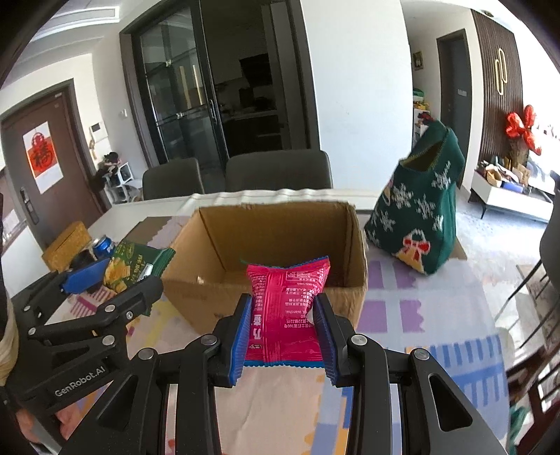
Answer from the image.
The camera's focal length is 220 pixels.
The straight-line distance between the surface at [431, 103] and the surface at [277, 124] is 258 centimetres.
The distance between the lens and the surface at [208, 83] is 119 centimetres.
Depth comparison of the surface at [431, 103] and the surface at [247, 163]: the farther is the surface at [431, 103].
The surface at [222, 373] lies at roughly 6 centimetres from the camera.
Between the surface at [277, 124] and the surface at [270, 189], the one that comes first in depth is the surface at [270, 189].
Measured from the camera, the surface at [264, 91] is 288 centimetres away.
